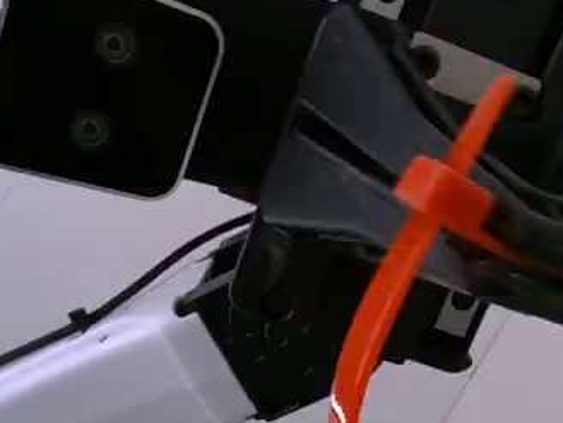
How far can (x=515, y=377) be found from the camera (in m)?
0.733

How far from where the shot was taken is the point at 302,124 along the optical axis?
0.137m

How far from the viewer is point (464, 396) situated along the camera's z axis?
0.822 meters

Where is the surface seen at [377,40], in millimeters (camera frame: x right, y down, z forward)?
(17, -31, 121)

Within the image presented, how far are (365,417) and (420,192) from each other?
81.3 cm

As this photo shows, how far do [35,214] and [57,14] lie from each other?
0.719 m

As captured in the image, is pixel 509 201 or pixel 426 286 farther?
pixel 426 286

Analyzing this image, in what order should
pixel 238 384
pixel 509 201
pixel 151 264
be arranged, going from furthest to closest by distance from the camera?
pixel 151 264 → pixel 238 384 → pixel 509 201

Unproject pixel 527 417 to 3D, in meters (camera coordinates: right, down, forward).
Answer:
(0.257, 0.214, 0.668)

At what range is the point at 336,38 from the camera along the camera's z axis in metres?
0.132

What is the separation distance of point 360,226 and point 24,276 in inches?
30.60

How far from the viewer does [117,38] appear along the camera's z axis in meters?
0.138

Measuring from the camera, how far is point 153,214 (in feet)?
2.665

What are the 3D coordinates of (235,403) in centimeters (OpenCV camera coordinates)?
(-1.7, 7.1, 24.9)

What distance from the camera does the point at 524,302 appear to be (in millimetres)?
75

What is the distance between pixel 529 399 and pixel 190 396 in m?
0.537

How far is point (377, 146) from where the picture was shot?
0.353 feet

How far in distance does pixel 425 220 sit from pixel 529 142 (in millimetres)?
58

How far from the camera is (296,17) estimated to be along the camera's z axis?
158 mm

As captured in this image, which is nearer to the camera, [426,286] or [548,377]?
[426,286]

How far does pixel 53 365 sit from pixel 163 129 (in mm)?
155

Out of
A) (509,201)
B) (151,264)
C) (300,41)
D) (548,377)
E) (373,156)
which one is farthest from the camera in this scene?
(151,264)

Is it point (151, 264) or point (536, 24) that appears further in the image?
point (151, 264)
